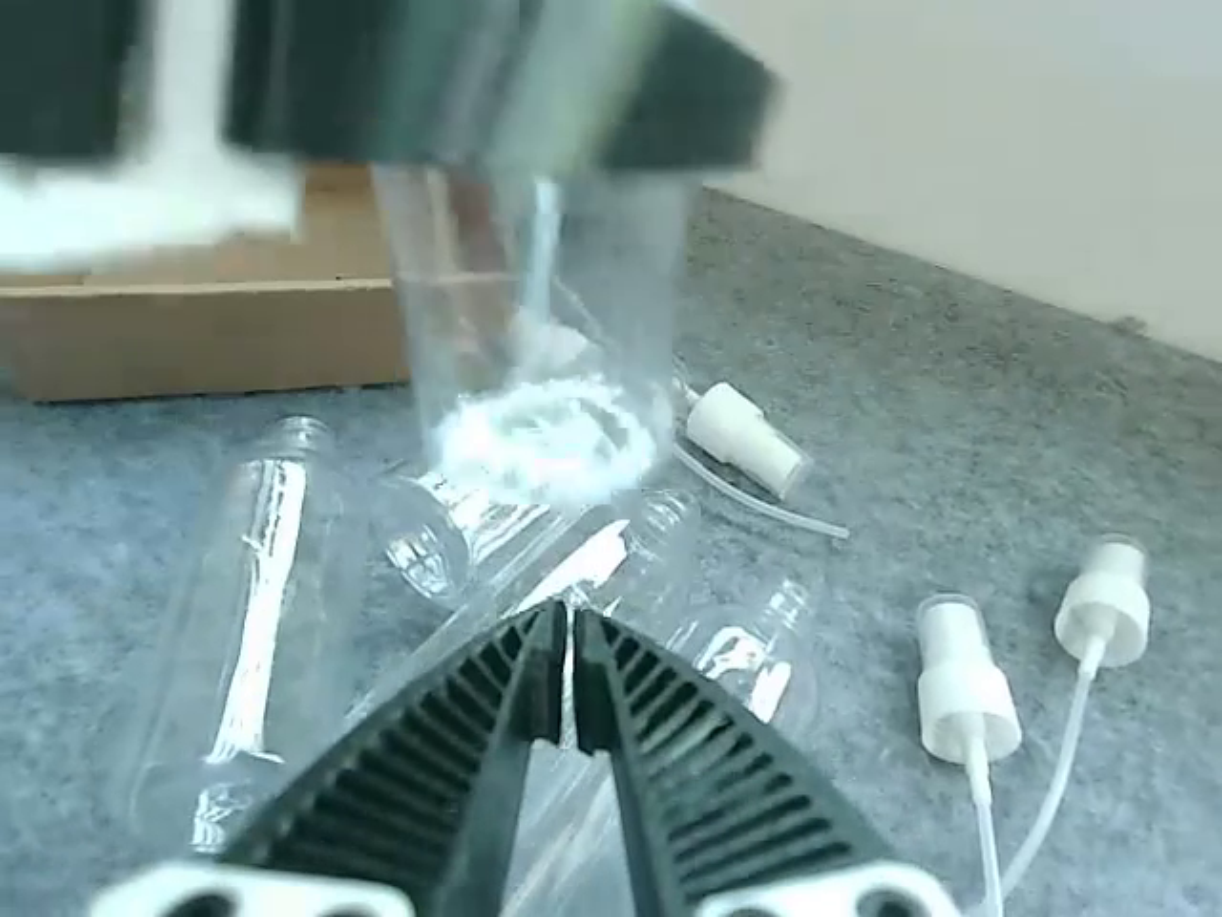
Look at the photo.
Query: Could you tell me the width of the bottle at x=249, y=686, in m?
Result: 0.052 meters
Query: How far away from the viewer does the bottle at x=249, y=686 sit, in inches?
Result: 8.2 inches
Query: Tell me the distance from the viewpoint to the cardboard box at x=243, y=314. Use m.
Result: 0.263 meters
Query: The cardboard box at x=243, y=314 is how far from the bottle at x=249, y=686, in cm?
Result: 11.6 centimeters
